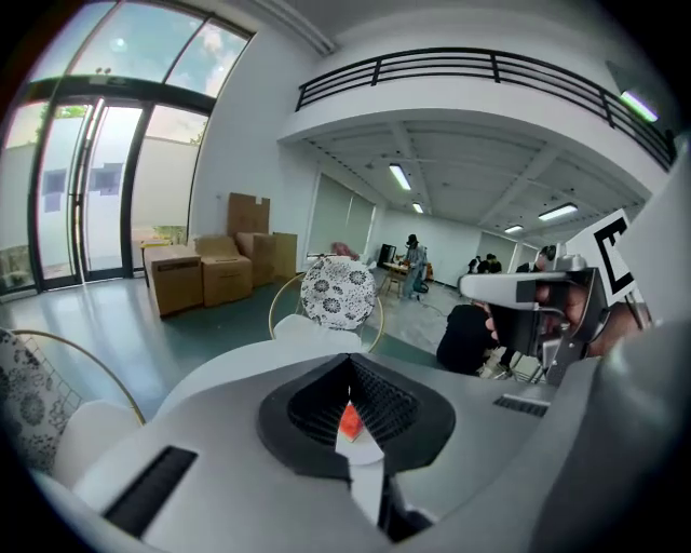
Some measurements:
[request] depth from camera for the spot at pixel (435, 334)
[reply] 91 inches
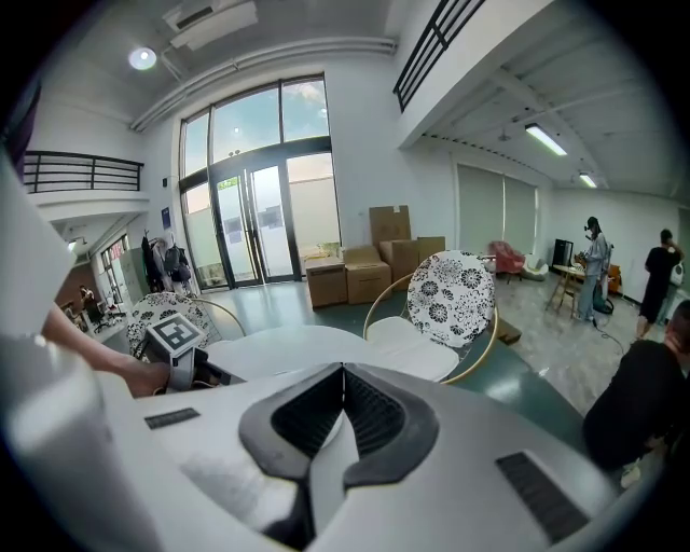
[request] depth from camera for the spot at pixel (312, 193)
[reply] 107 inches
